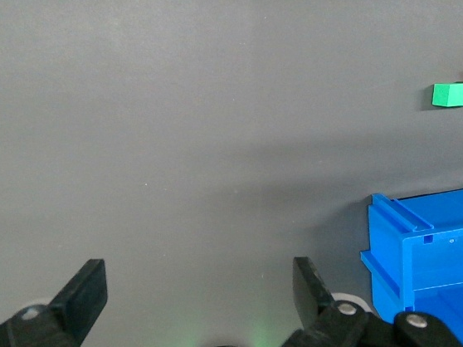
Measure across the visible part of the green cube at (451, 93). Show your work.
Physical span ≈ 3.6 cm
Endpoints: (451, 83), (451, 106)
Apparent span = 106 − 83 = 23 px
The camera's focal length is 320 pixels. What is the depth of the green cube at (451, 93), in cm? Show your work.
Distance from the camera = focal length × physical span / apparent span = 320 × 3.6 / 23 = 50.1 cm
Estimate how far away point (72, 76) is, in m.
0.52
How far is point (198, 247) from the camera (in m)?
0.61
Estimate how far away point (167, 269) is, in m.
0.62
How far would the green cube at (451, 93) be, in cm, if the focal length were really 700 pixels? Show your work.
Distance from the camera = focal length × physical span / apparent span = 700 × 3.6 / 23 = 109.6 cm
